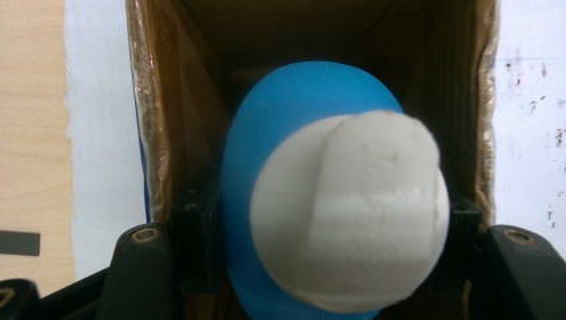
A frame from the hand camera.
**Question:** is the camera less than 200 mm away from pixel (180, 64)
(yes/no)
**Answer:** Yes

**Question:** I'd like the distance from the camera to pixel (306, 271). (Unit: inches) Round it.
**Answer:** 2 in

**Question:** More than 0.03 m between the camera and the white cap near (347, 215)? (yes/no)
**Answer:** Yes

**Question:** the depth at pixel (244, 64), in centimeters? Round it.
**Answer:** 21 cm

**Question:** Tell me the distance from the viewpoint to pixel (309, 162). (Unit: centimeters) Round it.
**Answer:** 6 cm

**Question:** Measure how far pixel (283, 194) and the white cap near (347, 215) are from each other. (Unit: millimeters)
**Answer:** 14 mm

